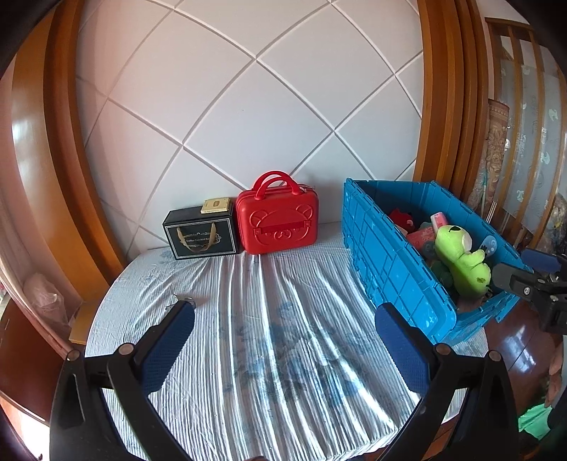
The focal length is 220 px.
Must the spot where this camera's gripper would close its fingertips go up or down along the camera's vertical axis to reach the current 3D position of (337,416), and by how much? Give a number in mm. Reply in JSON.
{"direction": "down", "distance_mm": 371}

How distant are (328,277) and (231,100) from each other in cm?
72.0

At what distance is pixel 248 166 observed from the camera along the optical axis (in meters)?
0.81

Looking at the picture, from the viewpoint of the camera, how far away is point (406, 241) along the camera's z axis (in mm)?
398

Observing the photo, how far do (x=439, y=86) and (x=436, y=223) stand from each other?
65.4 cm

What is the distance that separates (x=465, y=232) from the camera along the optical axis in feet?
1.28

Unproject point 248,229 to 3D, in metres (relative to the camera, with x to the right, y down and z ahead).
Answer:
(-0.122, -0.035, 0.757)

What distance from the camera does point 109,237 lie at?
0.74m

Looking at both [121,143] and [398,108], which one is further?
[398,108]

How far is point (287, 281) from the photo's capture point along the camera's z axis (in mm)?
734

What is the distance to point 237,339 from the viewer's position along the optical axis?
55.4 cm

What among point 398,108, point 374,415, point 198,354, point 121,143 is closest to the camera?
point 374,415

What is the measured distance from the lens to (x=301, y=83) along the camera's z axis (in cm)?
65.2

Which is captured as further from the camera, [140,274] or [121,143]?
[140,274]

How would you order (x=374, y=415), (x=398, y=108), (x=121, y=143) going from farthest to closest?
(x=398, y=108) > (x=121, y=143) > (x=374, y=415)

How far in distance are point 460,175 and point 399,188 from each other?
0.54 meters

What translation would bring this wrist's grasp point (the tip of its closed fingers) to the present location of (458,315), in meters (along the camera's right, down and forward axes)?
(0.274, 0.084, 0.113)

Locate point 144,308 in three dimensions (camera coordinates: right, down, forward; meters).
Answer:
(-0.486, 0.240, 0.624)

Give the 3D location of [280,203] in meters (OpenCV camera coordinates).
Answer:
(-0.009, -0.122, 0.732)

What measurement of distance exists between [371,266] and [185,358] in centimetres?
56.3

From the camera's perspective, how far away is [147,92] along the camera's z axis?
0.54 metres

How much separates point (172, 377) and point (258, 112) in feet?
2.92

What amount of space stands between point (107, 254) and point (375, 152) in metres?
1.30

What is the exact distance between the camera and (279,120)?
725 millimetres

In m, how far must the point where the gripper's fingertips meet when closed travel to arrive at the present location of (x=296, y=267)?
0.66

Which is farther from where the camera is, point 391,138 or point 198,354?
point 391,138

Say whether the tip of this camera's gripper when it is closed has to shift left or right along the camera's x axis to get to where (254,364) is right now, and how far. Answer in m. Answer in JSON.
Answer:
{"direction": "left", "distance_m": 0.073}
